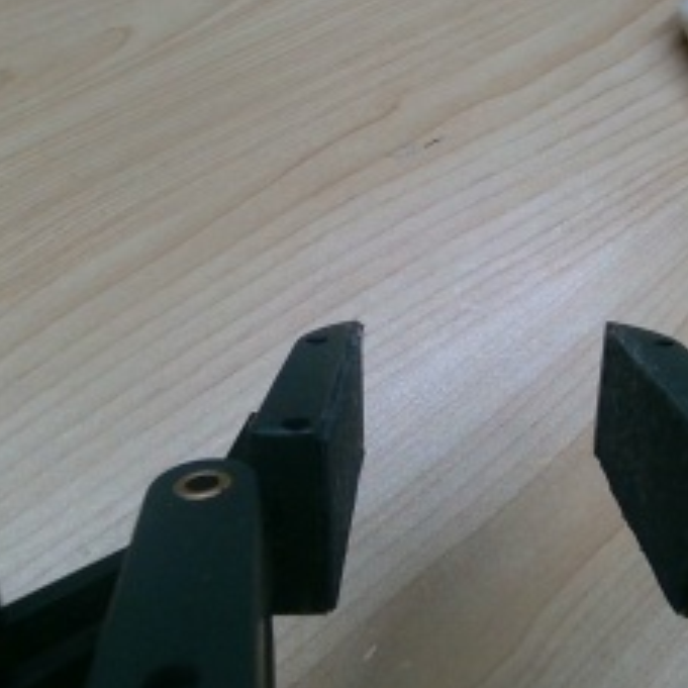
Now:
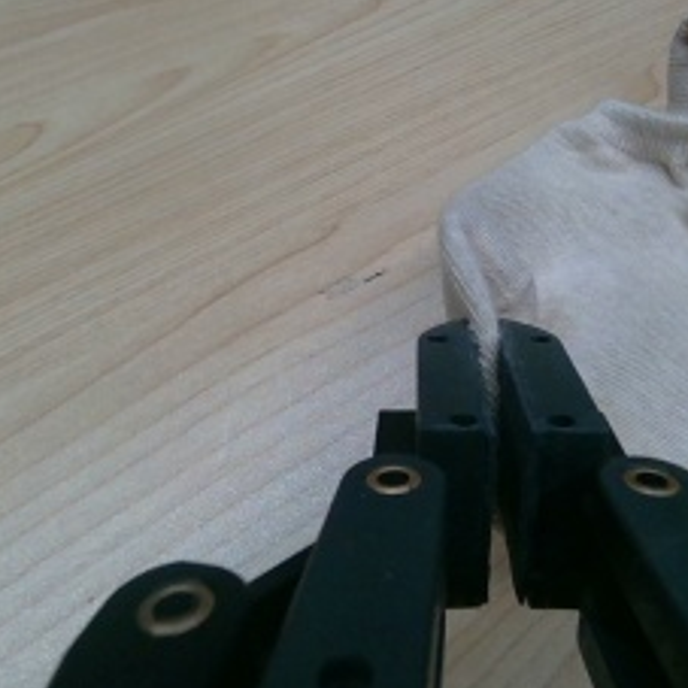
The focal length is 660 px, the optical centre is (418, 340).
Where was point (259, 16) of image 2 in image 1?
out of view
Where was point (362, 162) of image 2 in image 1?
[412, 55]
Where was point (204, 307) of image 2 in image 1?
[293, 167]
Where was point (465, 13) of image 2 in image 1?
out of view
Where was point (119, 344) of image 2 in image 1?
[227, 195]
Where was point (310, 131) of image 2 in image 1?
[364, 31]
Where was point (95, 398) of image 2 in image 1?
[214, 234]
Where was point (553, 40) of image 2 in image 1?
out of view
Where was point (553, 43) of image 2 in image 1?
out of view
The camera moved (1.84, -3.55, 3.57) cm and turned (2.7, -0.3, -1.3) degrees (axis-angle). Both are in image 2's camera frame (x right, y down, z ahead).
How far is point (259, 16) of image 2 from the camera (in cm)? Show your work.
Match in image 1: out of view, so can't triangulate
Depth by eye ≈ 24.8 cm
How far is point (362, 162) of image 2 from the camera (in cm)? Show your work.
Match in image 1: (412, 55)
Lens distortion: small
With the camera's turn undone = (412, 55) rotated by (-2.7, 0.3, 1.3) degrees = (422, 91)
Parallax in y = 91 - 162 = -71 px
Pixels from centre = 91 - 340 = -249 px
Depth = (focal length × move down - pixels from centre × move ahead) / parallax = (660 × (-3.55) - (-249) × 3.57) / (-71) = (-2343 - (-888.93)) / (-71) = -1454.07 / (-71) = 20.5 cm
